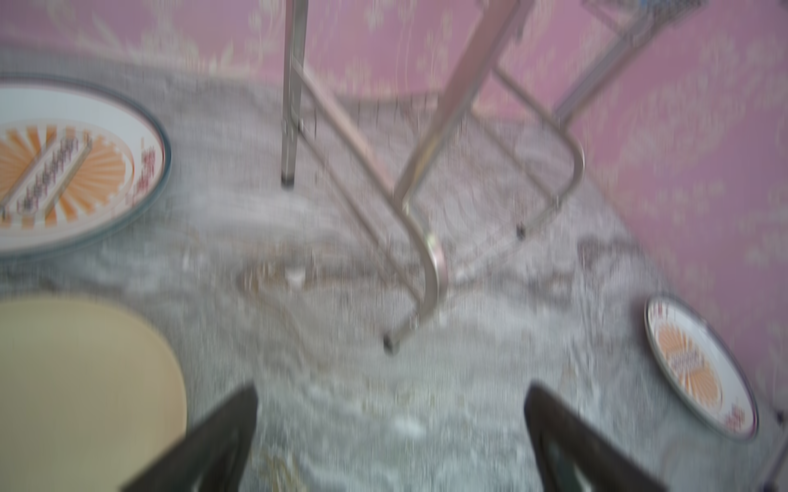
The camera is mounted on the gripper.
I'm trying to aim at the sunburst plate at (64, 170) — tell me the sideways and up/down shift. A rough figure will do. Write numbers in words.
twelve inches to the left and one inch up
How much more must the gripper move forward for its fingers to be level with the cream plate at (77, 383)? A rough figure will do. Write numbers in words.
three inches
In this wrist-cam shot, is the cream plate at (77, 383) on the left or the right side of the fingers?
left
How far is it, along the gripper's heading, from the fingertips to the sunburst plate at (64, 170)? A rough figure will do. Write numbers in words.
eight inches
